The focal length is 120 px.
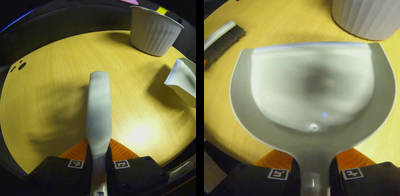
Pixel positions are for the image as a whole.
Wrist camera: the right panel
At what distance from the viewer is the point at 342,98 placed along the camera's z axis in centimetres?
15.8

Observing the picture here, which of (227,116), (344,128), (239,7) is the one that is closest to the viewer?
(344,128)

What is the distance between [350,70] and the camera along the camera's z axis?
0.157 meters

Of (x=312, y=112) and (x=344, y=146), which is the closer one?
(x=344, y=146)

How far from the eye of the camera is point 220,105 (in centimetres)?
21.8

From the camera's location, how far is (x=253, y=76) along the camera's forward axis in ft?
0.571

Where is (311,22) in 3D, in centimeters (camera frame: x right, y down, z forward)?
(1.9, -20.1, 23.4)

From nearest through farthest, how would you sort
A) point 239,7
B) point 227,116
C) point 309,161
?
point 309,161 < point 227,116 < point 239,7

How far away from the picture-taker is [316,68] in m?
0.165

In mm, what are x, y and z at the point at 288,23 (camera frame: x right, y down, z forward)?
(-38, -201, 239)

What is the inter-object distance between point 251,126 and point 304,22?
271 millimetres

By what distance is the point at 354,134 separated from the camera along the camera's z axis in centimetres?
12.4

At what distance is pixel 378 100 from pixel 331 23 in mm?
231

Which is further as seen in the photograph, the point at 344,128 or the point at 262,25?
the point at 262,25

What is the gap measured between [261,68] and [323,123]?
0.423 feet

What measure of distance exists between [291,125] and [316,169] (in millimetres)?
78

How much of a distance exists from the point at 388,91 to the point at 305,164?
0.132 metres

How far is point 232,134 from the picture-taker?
0.205 metres

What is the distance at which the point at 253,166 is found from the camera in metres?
0.078

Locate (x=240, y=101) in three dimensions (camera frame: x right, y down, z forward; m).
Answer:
(-0.081, 0.007, 0.144)

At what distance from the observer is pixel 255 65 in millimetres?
175

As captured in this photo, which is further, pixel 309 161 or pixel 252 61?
pixel 252 61

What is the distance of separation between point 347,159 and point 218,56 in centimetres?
35.7
